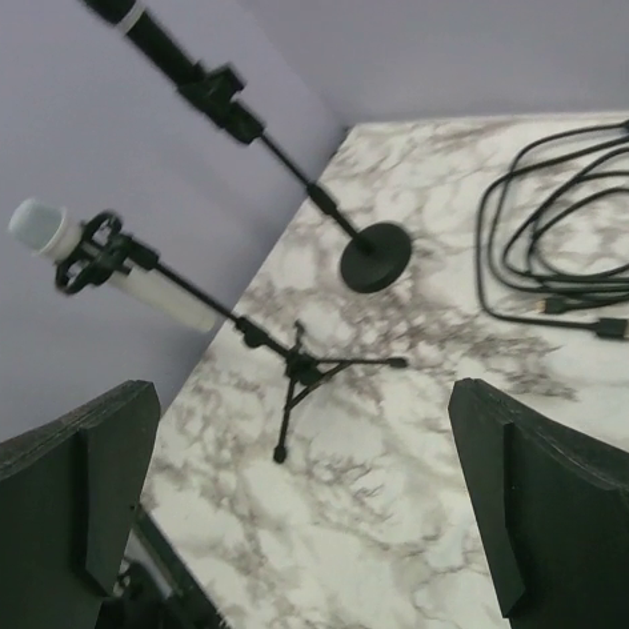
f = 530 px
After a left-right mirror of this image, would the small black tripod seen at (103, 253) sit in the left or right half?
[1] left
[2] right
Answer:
2
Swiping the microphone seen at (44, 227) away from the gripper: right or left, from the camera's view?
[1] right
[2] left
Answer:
2
